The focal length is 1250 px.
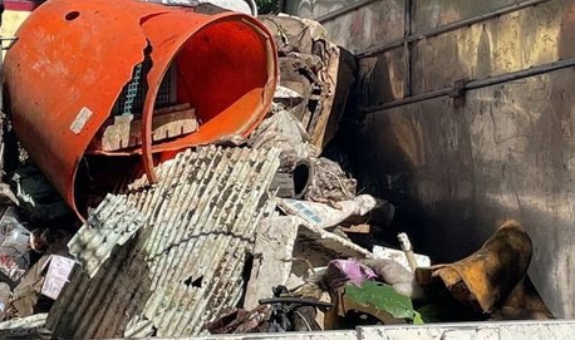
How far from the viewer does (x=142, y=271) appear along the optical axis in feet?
14.7

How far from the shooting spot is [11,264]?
4938 mm

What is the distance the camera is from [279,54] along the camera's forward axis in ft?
21.4

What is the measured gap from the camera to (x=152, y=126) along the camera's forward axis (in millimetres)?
5606

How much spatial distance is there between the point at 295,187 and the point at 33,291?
154 cm

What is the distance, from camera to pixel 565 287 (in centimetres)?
461

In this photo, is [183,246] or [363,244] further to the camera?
[363,244]

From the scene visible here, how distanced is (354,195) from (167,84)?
105 cm

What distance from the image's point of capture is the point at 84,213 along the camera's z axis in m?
5.16

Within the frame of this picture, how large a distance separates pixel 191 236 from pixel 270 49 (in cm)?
155

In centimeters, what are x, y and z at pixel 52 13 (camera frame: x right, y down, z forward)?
(-100, -66, 531)

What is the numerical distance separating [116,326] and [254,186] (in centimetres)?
102

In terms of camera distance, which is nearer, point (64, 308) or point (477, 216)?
point (64, 308)

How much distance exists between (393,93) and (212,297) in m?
2.01

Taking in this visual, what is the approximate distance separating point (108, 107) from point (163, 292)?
0.89 m

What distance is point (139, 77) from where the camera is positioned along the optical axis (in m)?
5.33

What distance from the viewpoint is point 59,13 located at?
530 centimetres

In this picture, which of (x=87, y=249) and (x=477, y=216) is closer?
(x=87, y=249)

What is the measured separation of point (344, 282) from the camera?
453 cm

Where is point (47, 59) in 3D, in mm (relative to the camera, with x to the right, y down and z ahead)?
(-964, -443, 5019)

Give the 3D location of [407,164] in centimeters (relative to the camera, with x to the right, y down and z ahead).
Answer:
(57, -2, 586)
